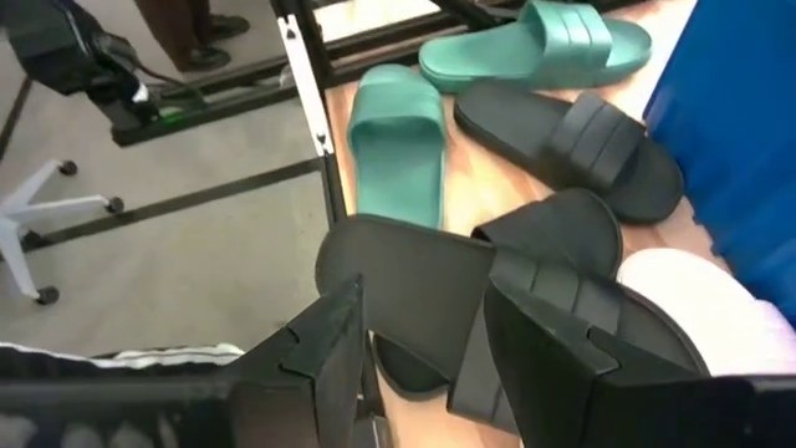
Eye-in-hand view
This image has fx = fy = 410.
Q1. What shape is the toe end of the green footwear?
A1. Rounded

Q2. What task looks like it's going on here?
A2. The gripper seems to be picking up or sorting slide sandals on a table.

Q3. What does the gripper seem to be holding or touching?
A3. A black slide sandal

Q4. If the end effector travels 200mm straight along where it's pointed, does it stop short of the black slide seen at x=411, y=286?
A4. no

